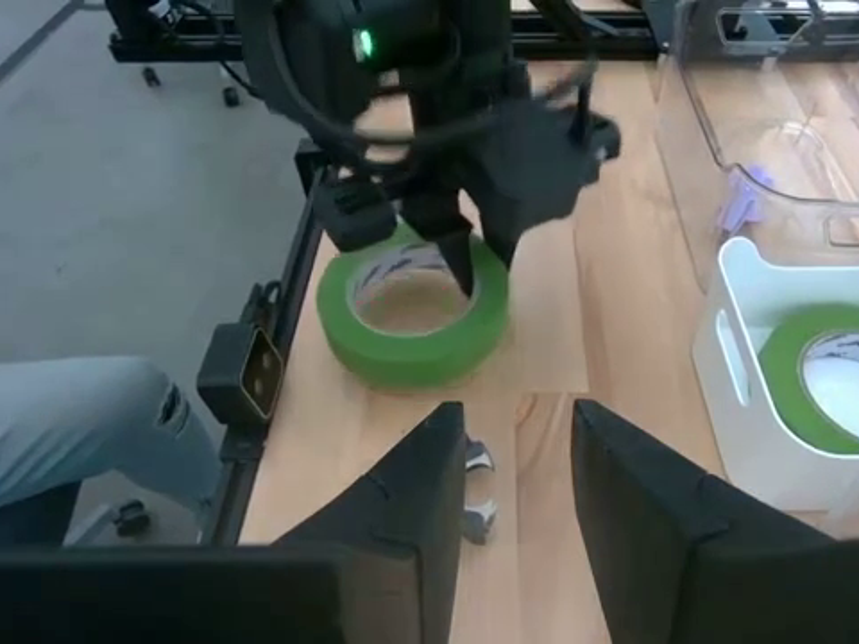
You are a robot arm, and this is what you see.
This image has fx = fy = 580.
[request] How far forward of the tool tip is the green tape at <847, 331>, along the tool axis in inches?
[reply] 9.2 inches.
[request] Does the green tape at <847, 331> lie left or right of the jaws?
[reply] Right.
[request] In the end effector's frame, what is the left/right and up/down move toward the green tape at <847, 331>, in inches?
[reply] 8.8 inches right; 2.8 inches down.
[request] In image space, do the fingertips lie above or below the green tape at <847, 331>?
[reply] Below.
